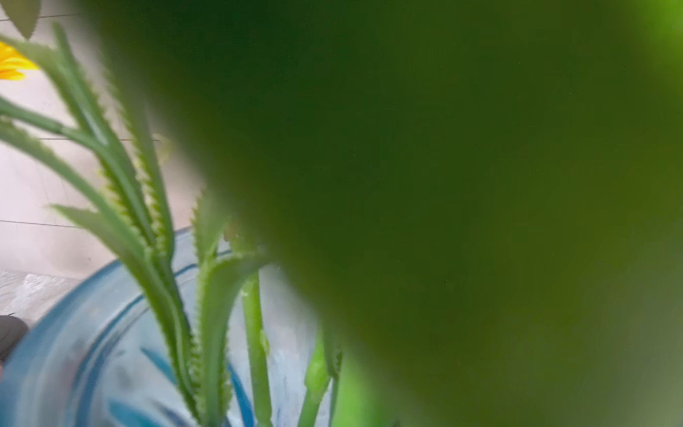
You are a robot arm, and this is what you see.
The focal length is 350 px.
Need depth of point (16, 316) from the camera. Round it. about 45 cm
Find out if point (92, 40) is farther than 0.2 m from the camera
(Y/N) N
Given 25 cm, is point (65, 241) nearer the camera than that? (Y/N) N
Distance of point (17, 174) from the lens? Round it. about 46 cm
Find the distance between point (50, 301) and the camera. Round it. about 49 cm
